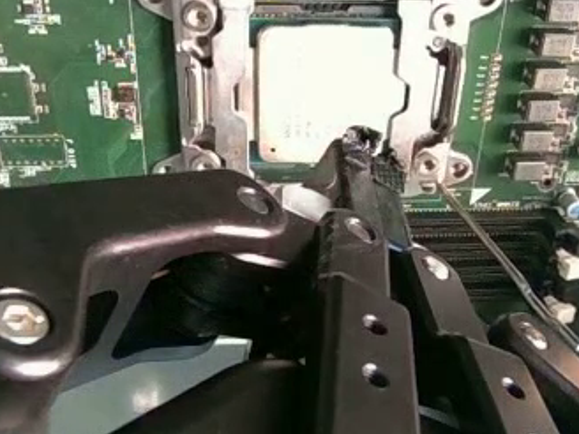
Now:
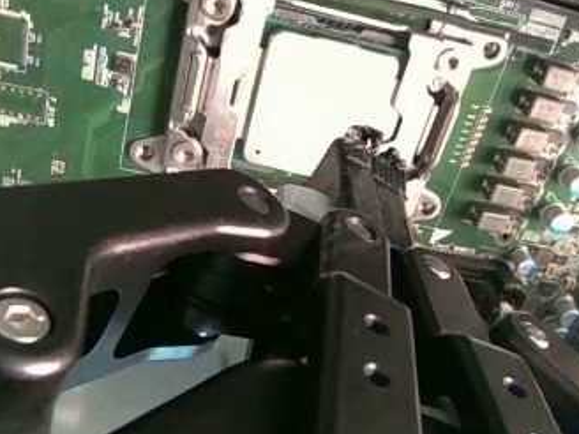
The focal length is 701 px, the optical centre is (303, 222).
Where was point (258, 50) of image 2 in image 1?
[250, 50]
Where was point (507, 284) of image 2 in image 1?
[558, 231]
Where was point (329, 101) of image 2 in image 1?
[334, 85]
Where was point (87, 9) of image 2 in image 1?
[80, 49]
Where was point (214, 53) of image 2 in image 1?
[208, 64]
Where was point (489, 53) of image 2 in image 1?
[485, 0]
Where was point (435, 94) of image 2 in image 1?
[438, 54]
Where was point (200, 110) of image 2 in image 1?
[207, 121]
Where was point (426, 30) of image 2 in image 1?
out of view
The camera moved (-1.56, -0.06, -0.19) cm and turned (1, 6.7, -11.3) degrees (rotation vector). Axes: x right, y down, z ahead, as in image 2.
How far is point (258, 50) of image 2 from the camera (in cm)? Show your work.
Same point in image 1: (250, 50)
Lens distortion: small
Corrected for the turn = (250, 50) rotated by (-1, -6.7, 11.3) degrees = (202, 46)
Parallax in x = 202 − 258 = -56 px
Pixels from centre = 202 − 303 = -101 px
Depth = (focal length × move right − pixels from centre × move ahead) ÷ parallax = (701 × (-1.56) − (-101) × (-0.19)) ÷ (-56) = (-1093.56 − 19.19) ÷ (-56) = -1112.75 ÷ (-56) = 19.9 cm
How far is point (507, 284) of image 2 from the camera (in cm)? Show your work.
Same point in image 1: (558, 231)
Lens distortion: small
Corrected for the turn = (558, 231) rotated by (-1, -6.7, 11.3) degrees = (462, 283)
Parallax in x = 462 − 507 = -45 px
Pixels from centre = 462 − 303 = 159 px
Depth = (focal length × move right − pixels from centre × move ahead) ÷ parallax = (701 × (-1.56) − 159 × (-0.19)) ÷ (-45) = (-1093.56 − (-30.21)) ÷ (-45) = -1063.35 ÷ (-45) = 23.6 cm
